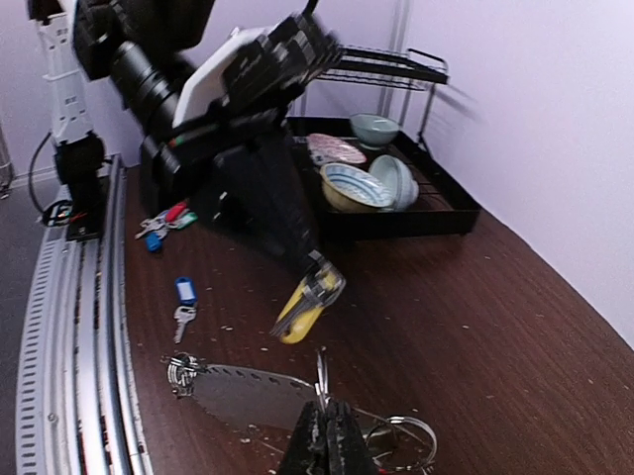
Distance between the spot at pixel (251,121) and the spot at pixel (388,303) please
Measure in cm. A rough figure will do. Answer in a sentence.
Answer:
I get 33cm.
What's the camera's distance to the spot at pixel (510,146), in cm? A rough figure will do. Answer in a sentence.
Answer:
The camera is 60cm from the spot at pixel (510,146).
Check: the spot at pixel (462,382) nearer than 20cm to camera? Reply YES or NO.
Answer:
NO
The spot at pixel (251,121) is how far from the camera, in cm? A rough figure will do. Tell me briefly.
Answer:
Roughly 19cm.
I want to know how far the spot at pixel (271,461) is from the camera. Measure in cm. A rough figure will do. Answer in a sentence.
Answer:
It's roughly 26cm from the lens.
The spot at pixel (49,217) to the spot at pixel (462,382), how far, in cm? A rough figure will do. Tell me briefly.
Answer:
Around 72cm.
